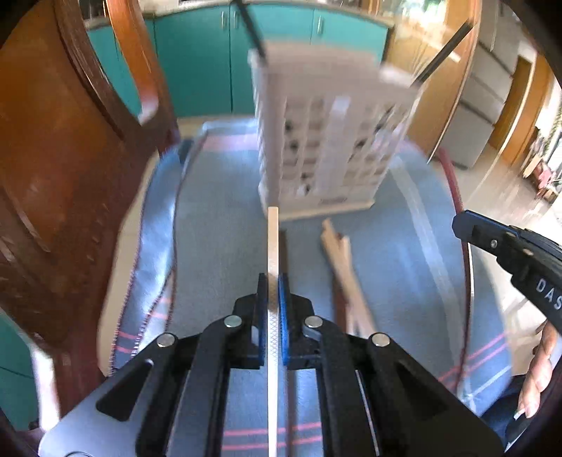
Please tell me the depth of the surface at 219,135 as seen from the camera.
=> The surface at 219,135 sits about 0.308 m away.
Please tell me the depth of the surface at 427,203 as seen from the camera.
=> The surface at 427,203 sits about 0.250 m away.
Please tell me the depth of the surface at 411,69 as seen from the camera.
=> The surface at 411,69 sits about 0.648 m away.
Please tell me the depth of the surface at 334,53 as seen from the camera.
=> The surface at 334,53 sits about 0.160 m away.
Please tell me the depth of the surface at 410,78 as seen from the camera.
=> The surface at 410,78 sits about 0.122 m away.
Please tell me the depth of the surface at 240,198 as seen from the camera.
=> The surface at 240,198 sits about 0.251 m away.
